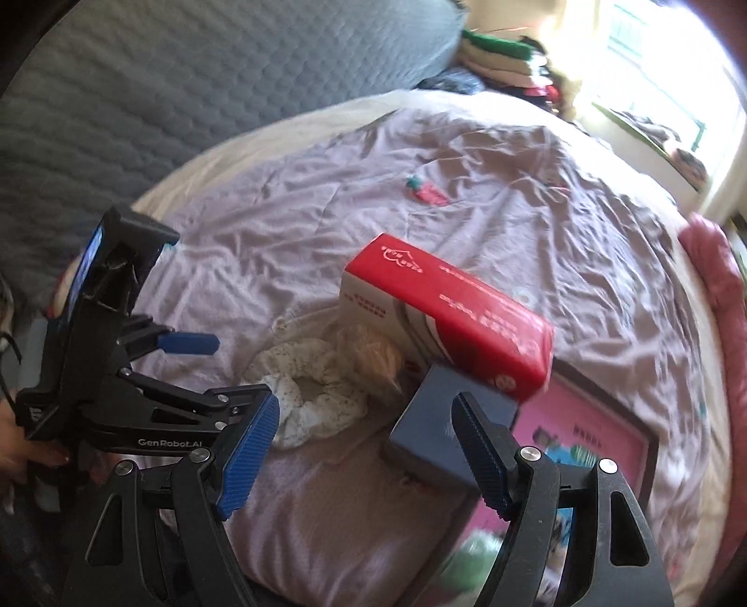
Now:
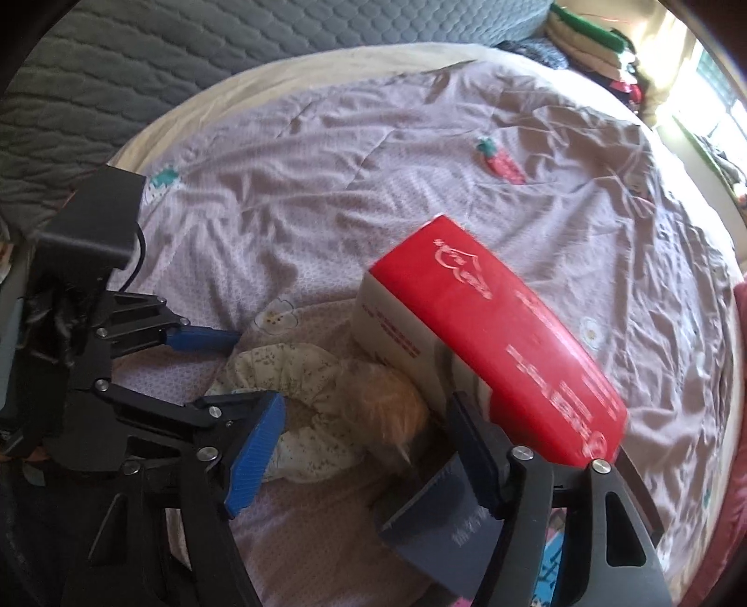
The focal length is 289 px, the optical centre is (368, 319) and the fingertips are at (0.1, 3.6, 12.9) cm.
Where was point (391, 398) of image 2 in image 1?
[375, 344]
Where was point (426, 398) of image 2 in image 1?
[399, 347]
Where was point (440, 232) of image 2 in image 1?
[384, 242]
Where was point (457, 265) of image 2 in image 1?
[397, 258]
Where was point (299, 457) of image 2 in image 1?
[321, 414]
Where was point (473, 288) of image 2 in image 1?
[409, 268]
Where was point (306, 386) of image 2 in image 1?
[315, 365]
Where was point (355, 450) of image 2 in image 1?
[360, 404]
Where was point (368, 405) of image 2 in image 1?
[360, 353]
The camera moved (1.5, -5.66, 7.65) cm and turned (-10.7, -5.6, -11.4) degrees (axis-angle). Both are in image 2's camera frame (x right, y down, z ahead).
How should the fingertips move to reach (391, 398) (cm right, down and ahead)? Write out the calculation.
Same point in image 1: (375, 344)
Lens distortion: small
Without the rotation = (375, 344) rotated by (10.7, 5.6, 11.4) degrees = (404, 294)
Shift in y = 294 - 398 = -104 px
Pixels from centre = 294 - 319 = -25 px
Depth = (focal length * move down - pixels from centre * move ahead) / shift = (289 * (-5.66) - (-25) * 7.65) / (-104) = (-1635.74 - (-191.25)) / (-104) = -1444.49 / (-104) = 13.9 cm
Right of the camera = (x - centre x) * depth / focal length = (391 - 368) * 13.9 / 289 = 1.1 cm
Down from the camera = (y - centre y) * depth / focal length = (398 - 319) * 13.9 / 289 = 3.8 cm
From the fingertips = (right, down, depth) - fingertips = (1.1, 3.8, 13.9) - (0.1, 3.6, 12.9) = (1.0, 0.2, 1.0) cm
Between the fingers? maybe
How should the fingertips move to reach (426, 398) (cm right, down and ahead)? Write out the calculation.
Same point in image 1: (399, 347)
Lens distortion: small
Without the rotation = (399, 347) rotated by (10.7, 5.6, 11.4) degrees = (427, 302)
Shift in y = 302 - 398 = -96 px
Pixels from centre = 302 - 319 = -17 px
Depth = (focal length * move down - pixels from centre * move ahead) / shift = (289 * (-5.66) - (-17) * 7.65) / (-96) = (-1635.74 - (-130.05)) / (-96) = -1505.69 / (-96) = 15.7 cm
Right of the camera: about 3.3 cm
Down from the camera: about 4.4 cm
From the fingertips = (right, down, depth) - fingertips = (3.3, 4.4, 15.7) - (0.1, 3.6, 12.9) = (3.2, 0.8, 2.8) cm
Between the fingers? no
